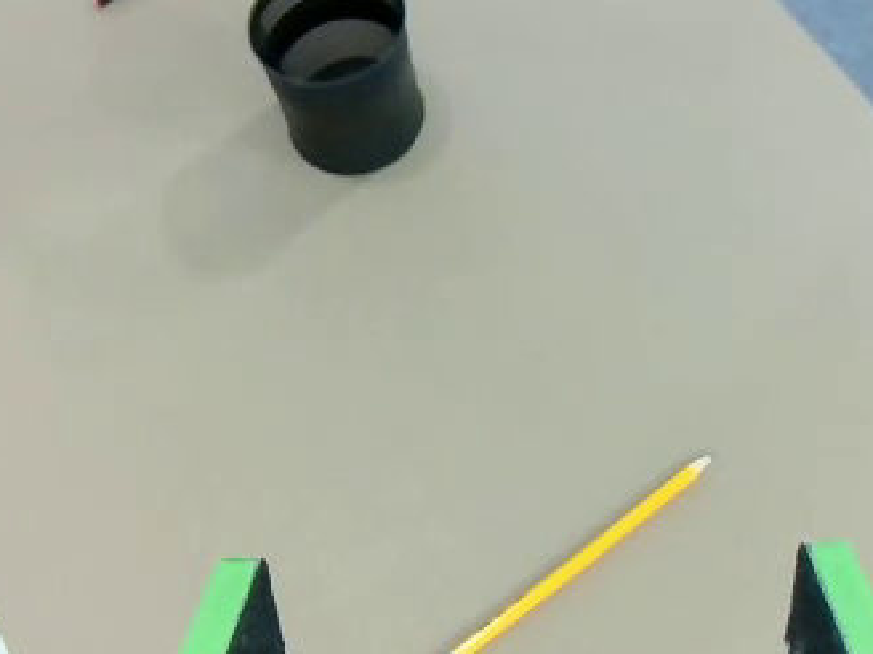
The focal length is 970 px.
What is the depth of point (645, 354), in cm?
51.4
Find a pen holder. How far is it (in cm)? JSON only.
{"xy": [326, 25], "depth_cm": 52.7}
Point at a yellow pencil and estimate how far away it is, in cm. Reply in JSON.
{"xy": [688, 474], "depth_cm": 48.5}
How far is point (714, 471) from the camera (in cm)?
49.2
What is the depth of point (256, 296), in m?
0.528
